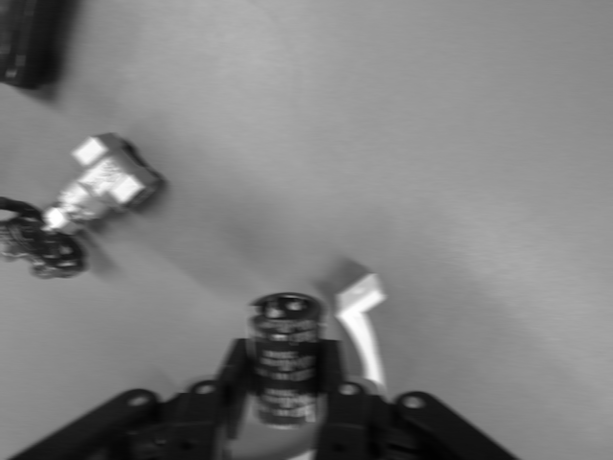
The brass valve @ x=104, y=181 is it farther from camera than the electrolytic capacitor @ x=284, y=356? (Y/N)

Y

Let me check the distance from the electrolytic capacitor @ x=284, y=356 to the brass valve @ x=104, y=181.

~12.6 centimetres

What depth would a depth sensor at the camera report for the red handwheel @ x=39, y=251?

~18.1 centimetres

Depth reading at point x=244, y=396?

~14.4 centimetres

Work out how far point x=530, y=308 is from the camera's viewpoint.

~22.0 centimetres

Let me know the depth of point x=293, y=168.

~20.3 centimetres

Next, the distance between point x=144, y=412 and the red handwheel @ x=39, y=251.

~12.2 centimetres

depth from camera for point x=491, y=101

~19.3 centimetres

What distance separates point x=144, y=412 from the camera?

~10.5 centimetres

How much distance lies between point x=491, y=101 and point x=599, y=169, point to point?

~7.1 centimetres

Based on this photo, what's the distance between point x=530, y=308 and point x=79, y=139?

~27.5 centimetres

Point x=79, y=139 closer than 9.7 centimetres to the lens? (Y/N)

N

